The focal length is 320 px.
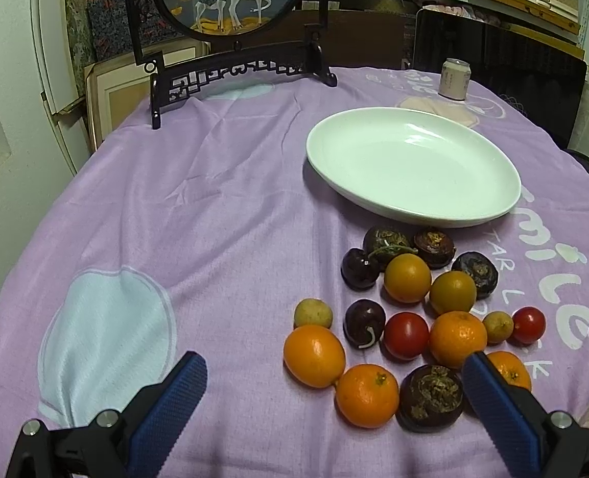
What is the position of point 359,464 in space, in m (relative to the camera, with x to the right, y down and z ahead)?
(0.033, 0.125, 0.139)

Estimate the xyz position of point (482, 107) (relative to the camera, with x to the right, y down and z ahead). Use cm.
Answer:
(39.1, -29.5, 54.4)

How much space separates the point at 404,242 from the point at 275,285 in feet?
0.359

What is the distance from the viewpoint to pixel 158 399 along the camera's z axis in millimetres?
76

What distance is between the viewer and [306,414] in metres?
0.166

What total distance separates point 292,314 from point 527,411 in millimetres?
177

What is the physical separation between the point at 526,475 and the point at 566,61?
1.774 metres

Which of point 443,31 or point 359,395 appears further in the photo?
point 443,31

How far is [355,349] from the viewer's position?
19.8 centimetres

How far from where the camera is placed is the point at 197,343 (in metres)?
0.208

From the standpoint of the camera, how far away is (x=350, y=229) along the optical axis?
28.4 cm

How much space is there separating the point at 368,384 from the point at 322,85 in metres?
0.626

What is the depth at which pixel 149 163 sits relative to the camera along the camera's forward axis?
409 mm

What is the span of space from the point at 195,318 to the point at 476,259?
0.746 ft

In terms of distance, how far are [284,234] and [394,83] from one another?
21.57 inches

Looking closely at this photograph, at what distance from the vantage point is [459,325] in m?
0.172

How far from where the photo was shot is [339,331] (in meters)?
0.209

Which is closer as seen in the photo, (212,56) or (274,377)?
(274,377)

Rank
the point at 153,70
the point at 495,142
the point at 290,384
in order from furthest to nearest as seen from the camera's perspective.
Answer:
1. the point at 153,70
2. the point at 495,142
3. the point at 290,384

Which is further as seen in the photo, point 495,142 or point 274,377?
point 495,142

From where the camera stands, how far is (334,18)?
1057mm

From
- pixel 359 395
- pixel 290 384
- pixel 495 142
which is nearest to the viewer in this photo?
pixel 359 395

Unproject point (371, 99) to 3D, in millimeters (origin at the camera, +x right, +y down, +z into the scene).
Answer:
(138, -268, 544)
